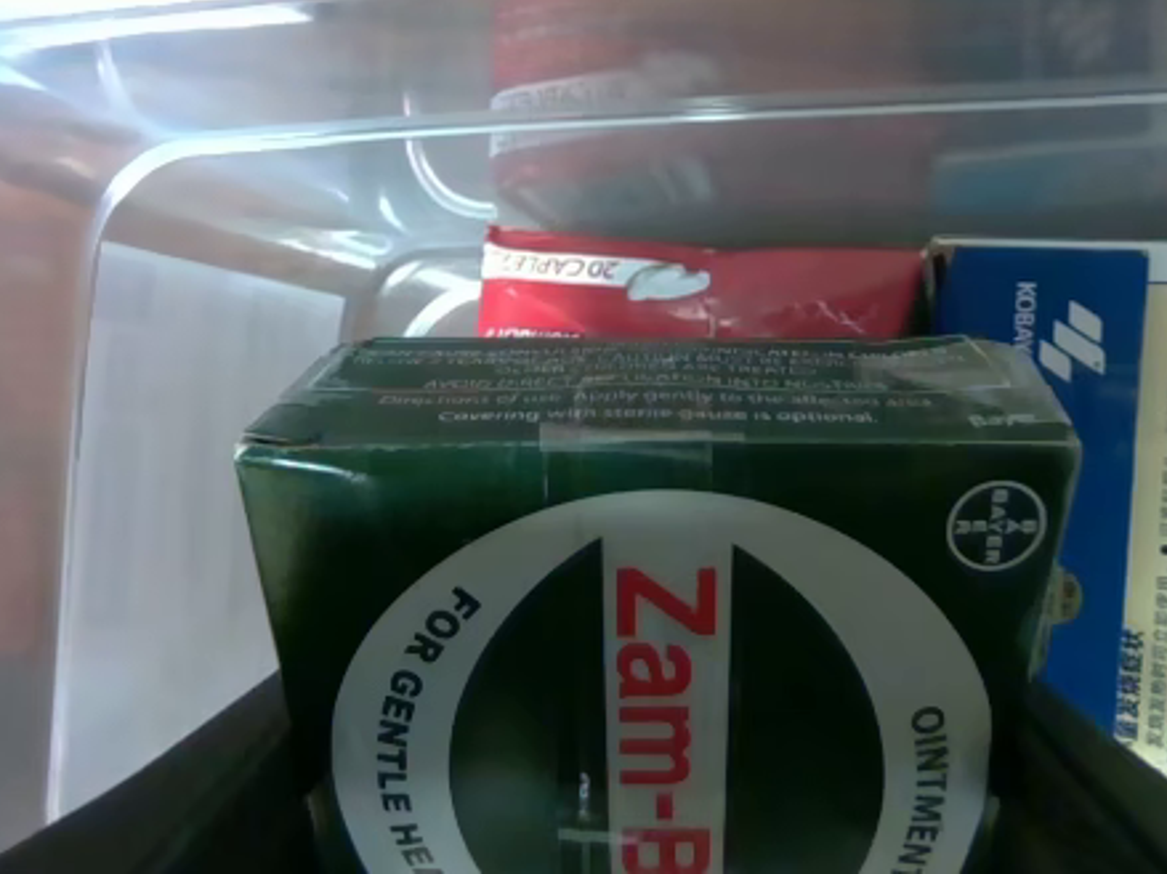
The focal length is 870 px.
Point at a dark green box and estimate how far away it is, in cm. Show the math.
Pixel: (655, 567)
Edges: (269, 607), (1040, 607)
Size in the image = 1040 - 269 = 771 px
True size ≈ 6.1 cm
Distance from the camera = focal length × true size / size in the image = 870 × 6.1 / 771 = 6.9 cm
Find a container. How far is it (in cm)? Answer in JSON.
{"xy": [158, 179], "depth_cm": 20.8}
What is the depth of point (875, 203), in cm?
15.9
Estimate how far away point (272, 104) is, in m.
0.195
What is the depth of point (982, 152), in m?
0.155
